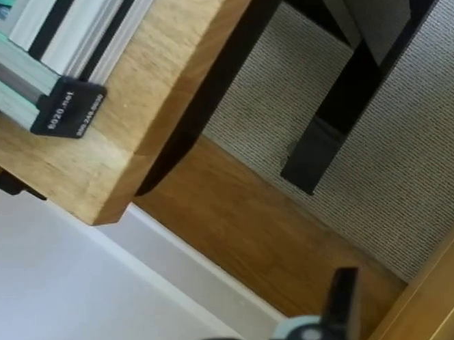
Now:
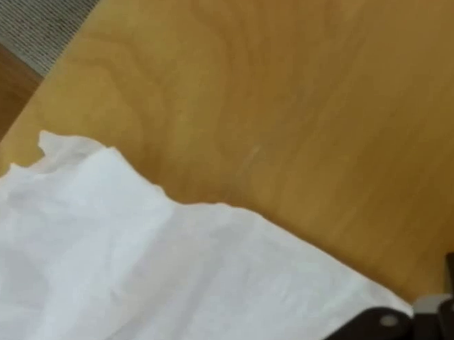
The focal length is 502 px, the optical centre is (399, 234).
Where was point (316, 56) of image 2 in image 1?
out of view
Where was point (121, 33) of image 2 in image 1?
out of view
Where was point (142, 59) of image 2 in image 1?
out of view
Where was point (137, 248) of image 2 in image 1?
out of view
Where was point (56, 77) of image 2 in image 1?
out of view
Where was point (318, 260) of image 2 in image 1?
out of view
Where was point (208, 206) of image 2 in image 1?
out of view
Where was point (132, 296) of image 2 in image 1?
out of view
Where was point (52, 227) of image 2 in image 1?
out of view
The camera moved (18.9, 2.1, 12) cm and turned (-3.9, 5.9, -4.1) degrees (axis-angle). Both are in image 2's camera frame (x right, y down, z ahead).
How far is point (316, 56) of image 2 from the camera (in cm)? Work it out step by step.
In image 1: out of view, so can't triangulate
Depth ≈ 16.6 cm
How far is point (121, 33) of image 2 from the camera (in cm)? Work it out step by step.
In image 1: out of view, so can't triangulate
Depth ≈ 16.3 cm
